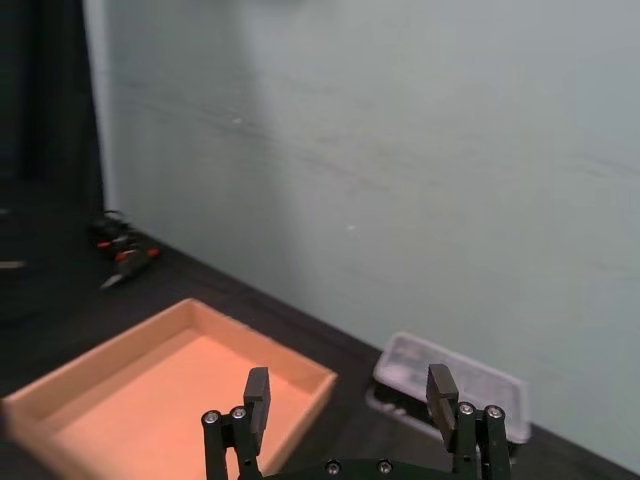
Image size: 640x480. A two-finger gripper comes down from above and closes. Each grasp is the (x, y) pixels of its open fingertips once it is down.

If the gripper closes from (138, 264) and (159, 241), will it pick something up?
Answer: No

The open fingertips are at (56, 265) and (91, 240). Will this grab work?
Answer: No

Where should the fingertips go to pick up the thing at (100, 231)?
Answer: [[109, 266], [139, 275]]

